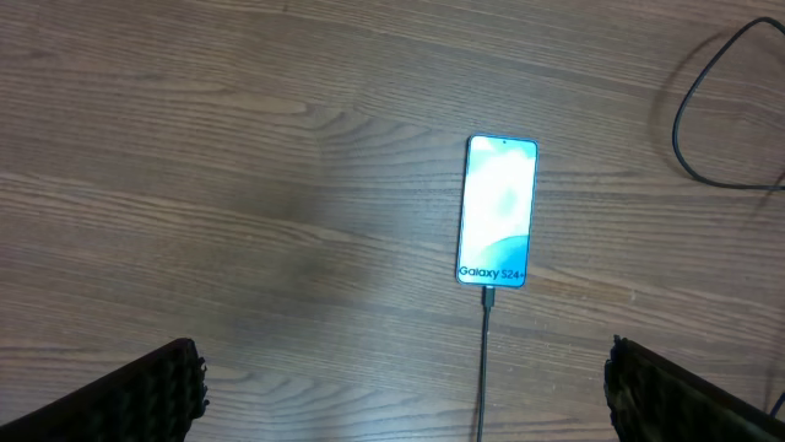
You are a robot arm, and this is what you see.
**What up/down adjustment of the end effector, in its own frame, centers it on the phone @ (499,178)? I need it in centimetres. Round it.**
down 7

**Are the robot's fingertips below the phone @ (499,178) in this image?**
yes

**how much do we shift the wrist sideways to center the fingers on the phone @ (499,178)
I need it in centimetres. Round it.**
right 11

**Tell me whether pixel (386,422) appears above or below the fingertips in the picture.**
below

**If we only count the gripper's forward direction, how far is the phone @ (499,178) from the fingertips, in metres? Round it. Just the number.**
0.33

